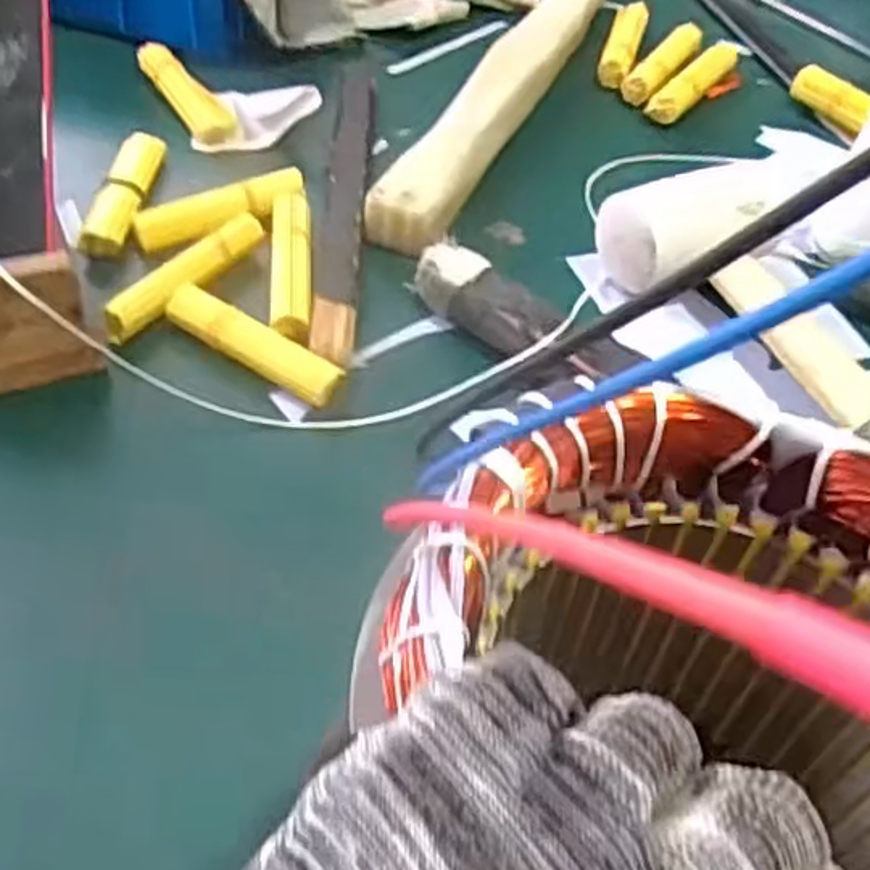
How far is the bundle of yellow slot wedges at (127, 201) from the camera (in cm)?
56.1
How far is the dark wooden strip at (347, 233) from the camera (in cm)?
55.2
